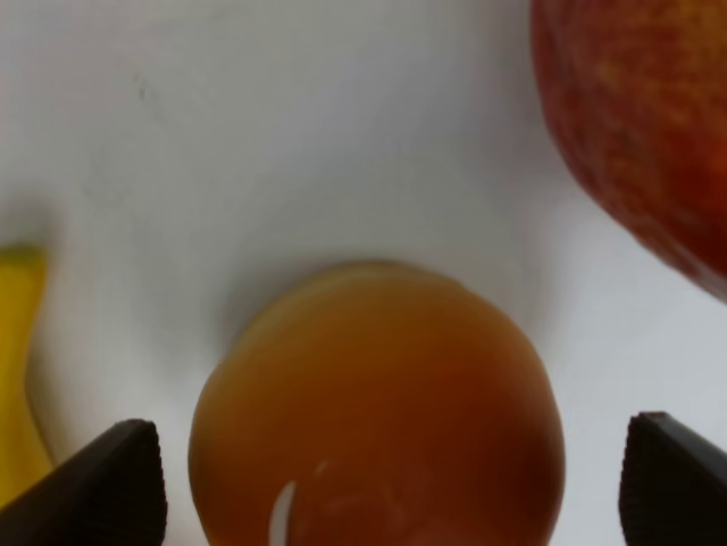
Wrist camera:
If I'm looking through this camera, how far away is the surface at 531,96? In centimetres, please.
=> 11.7 centimetres.
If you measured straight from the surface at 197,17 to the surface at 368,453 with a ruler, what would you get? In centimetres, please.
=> 7.0 centimetres.
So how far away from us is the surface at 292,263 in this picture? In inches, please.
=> 5.0 inches.
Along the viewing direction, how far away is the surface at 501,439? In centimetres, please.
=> 10.1 centimetres.
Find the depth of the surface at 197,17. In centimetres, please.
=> 10.7 centimetres.
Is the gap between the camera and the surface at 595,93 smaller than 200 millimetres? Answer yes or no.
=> Yes.
